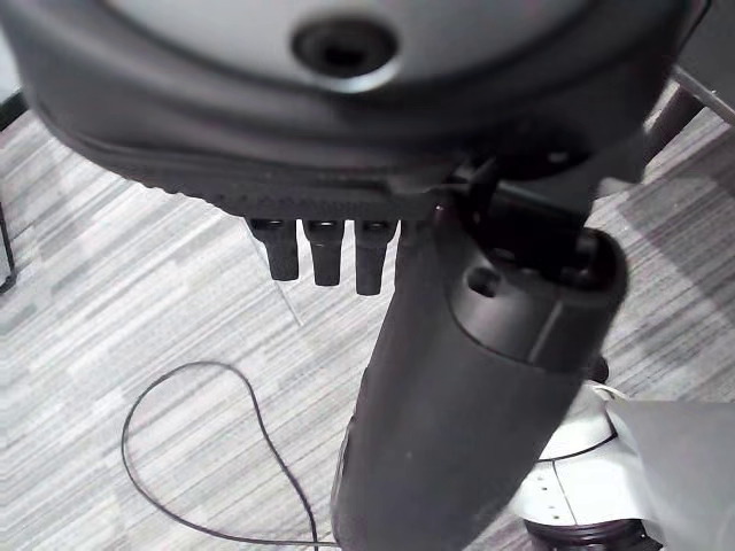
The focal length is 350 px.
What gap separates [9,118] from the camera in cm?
103.9

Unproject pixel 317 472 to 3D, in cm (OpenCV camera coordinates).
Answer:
(-8.7, 31.9, 59.9)

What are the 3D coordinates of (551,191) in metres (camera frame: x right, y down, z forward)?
(0.035, -0.018, 0.065)

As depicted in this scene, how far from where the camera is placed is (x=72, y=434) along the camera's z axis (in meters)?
0.743

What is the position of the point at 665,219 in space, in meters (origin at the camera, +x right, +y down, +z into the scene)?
(0.482, -0.111, 0.556)

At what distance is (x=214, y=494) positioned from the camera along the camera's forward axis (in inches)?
24.98

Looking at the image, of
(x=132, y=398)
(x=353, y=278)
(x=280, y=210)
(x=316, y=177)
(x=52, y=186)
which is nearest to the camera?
(x=316, y=177)

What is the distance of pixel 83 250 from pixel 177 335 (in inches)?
15.01

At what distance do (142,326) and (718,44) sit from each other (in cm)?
98.9

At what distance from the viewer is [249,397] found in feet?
2.165

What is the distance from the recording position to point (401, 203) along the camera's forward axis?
0.259 feet

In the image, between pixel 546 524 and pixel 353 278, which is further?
pixel 353 278

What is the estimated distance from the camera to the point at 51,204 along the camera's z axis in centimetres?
92.3

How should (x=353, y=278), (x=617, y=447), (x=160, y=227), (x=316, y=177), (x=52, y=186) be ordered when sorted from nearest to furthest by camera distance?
(x=316, y=177)
(x=617, y=447)
(x=353, y=278)
(x=160, y=227)
(x=52, y=186)

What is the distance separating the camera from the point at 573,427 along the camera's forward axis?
234 millimetres

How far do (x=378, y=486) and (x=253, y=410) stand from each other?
1.989 feet

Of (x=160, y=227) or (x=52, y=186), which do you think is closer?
(x=160, y=227)

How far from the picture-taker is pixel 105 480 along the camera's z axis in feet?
2.289

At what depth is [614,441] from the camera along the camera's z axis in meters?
0.221

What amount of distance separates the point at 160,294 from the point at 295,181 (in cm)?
83.8

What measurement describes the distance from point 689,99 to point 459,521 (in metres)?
0.550

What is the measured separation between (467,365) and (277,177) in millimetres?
56

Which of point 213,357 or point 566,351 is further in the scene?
point 213,357
